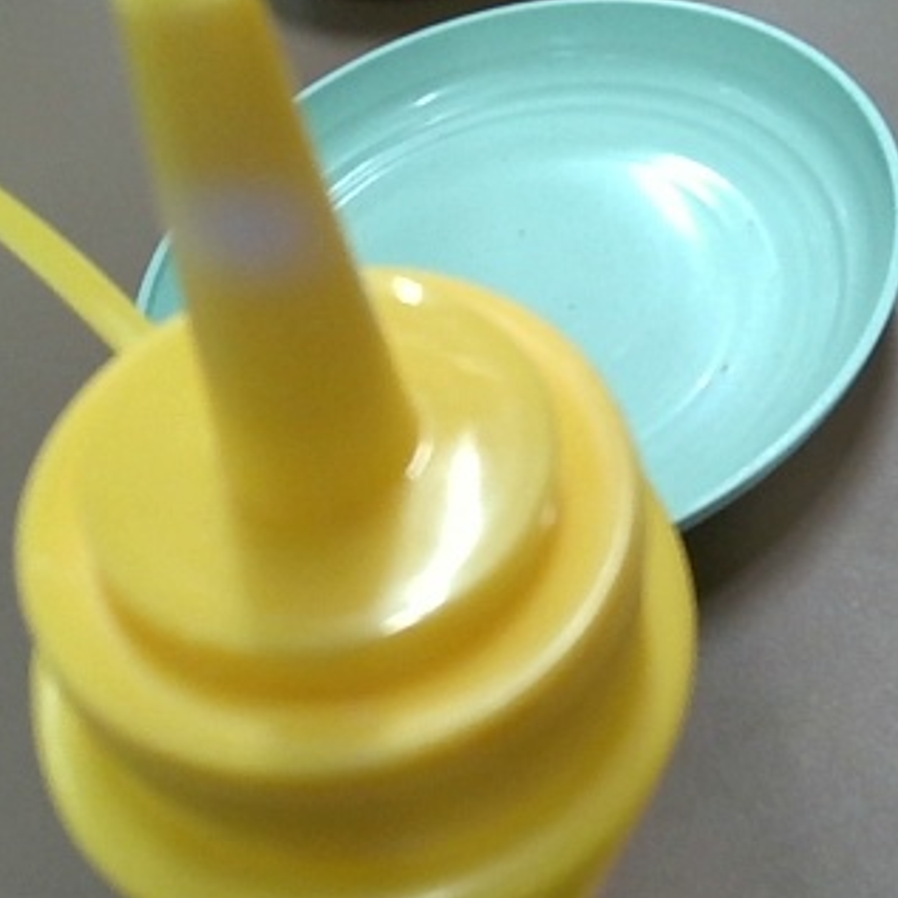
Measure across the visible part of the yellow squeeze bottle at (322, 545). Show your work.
True size ≈ 4.4 cm
Opposite edges: (48, 776), (565, 343)
Size in pixels = √((565 - 48)² + (776 - 343)²) = 674 px
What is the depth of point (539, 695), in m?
0.064
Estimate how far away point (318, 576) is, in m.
0.062
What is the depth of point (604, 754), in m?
0.071
